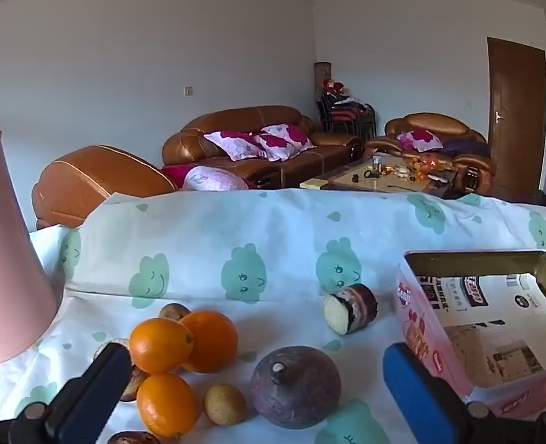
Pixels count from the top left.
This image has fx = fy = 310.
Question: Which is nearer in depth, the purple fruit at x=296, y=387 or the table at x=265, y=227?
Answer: Closer: the purple fruit

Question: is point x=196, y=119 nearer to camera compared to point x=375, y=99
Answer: Yes

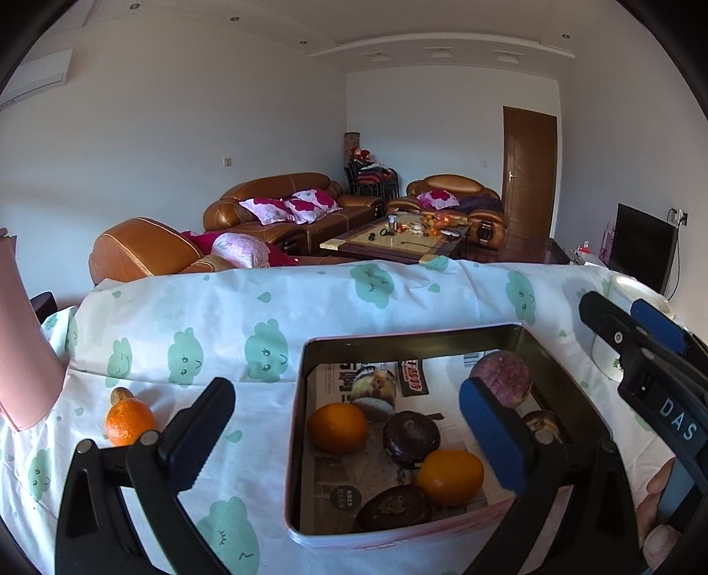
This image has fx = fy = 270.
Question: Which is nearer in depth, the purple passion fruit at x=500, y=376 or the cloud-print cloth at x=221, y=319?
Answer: Closer: the purple passion fruit

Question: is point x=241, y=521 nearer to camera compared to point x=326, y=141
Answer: Yes

